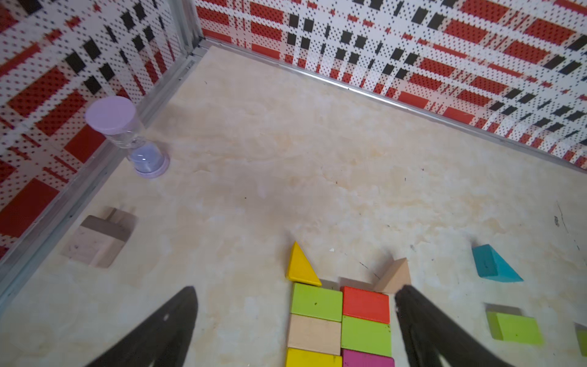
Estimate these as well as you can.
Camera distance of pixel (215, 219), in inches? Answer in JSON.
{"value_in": 11.0}

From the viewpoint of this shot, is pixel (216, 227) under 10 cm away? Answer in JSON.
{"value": false}

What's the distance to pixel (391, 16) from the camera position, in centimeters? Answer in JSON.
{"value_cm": 37.2}

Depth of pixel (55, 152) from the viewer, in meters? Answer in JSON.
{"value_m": 0.285}

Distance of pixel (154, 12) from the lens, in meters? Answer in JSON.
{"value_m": 0.377}

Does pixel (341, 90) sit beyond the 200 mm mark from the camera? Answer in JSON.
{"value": true}

